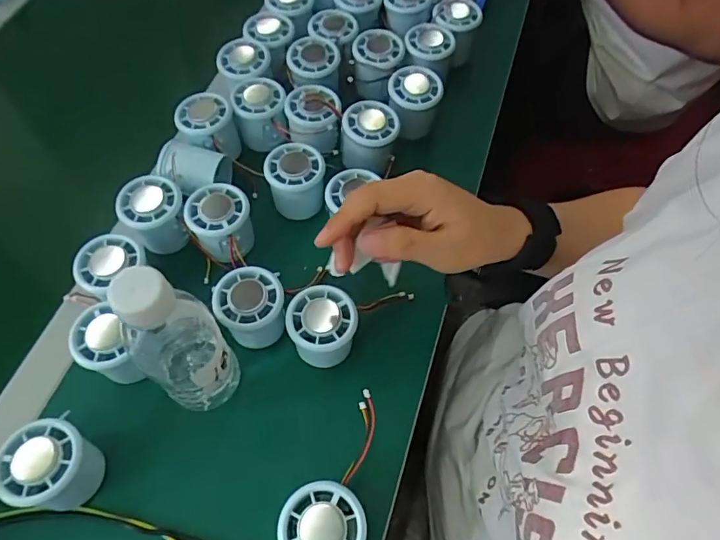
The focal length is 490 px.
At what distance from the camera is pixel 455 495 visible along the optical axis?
17.93 inches

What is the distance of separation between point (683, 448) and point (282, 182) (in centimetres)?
36.2

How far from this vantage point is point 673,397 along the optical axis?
229 mm

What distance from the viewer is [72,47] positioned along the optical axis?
98.2cm

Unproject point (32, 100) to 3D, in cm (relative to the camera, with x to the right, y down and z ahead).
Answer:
(-72.5, -37.4, 108.9)

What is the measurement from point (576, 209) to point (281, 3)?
41.1 centimetres

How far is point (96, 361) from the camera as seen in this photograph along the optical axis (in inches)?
14.70

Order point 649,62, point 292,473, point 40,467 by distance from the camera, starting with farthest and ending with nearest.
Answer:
point 649,62, point 292,473, point 40,467

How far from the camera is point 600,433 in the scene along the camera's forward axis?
0.841ft

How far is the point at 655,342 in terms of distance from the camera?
247 millimetres

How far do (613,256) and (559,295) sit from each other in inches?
1.70

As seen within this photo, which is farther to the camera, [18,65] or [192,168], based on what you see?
[18,65]

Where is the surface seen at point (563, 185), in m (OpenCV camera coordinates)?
(0.383, -0.158, 0.933)

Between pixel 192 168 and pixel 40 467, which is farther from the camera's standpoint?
pixel 192 168

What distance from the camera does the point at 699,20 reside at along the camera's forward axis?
21.65 inches

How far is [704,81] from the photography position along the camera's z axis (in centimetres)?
73.1

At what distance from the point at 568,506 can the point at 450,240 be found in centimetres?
16.0

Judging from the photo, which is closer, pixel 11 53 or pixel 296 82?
pixel 296 82

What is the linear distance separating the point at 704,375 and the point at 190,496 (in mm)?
348

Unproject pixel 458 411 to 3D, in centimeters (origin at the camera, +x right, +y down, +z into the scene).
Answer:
(9.7, 13.9, 48.7)

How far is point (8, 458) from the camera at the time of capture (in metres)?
0.338

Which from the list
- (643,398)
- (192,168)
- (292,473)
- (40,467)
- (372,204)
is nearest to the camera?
(643,398)

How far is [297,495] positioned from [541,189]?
0.775 metres
